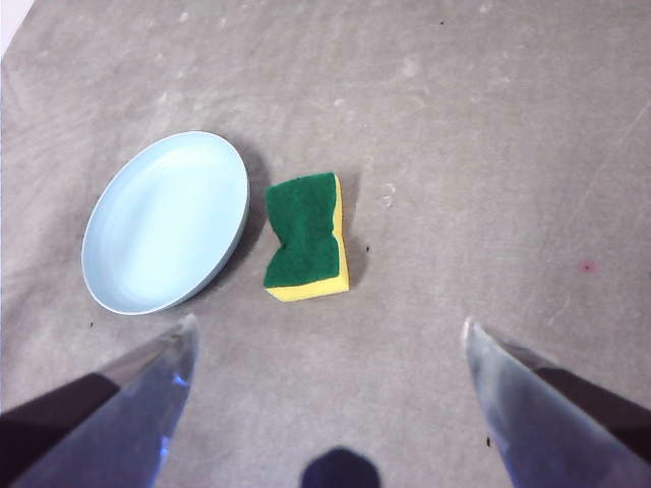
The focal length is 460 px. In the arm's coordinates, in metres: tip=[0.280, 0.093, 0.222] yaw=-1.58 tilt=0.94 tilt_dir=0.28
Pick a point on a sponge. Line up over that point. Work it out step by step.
Sponge: pixel (308, 268)
Spot straight below the gripper: (444, 429)
Gap right in the picture ≈ -0.085 m
Gap up in the picture ≈ 0.113 m
Picture right, in the arm's axes = (cos(yaw), sin(yaw)) = (cos(-1.58), sin(-1.58)) = (-0.009, -1.000)
Picture up, in the arm's axes = (-sin(yaw), cos(yaw)) = (1.000, -0.009)
Move = gap right * picture right + gap up * picture up = -0.085 * (-0.009, -1.000) + 0.113 * (1.000, -0.009) = (0.114, 0.084) m
New position = tip + move = (0.280, 0.093) + (0.114, 0.084) = (0.394, 0.177) m
Length of the move = sqrt(0.114^2 + 0.084^2) = 0.142 m
Already lined up (within 0.02 m)? 0.142 >= 0.02, so no
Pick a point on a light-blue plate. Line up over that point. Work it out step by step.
Light-blue plate: pixel (166, 224)
Spot straight below the gripper: (444, 429)
Gap right in the picture ≈ -0.262 m
Gap up in the picture ≈ 0.207 m
Picture right, in the arm's axes = (cos(yaw), sin(yaw)) = (cos(-1.58), sin(-1.58)) = (-0.009, -1.000)
Picture up, in the arm's axes = (-sin(yaw), cos(yaw)) = (1.000, -0.009)
Move = gap right * picture right + gap up * picture up = -0.262 * (-0.009, -1.000) + 0.207 * (1.000, -0.009) = (0.209, 0.260) m
New position = tip + move = (0.280, 0.093) + (0.209, 0.260) = (0.489, 0.353) m
Length of the move = sqrt(0.209^2 + 0.260^2) = 0.334 m
Already lined up (within 0.02 m)? 0.334 >= 0.02, so no
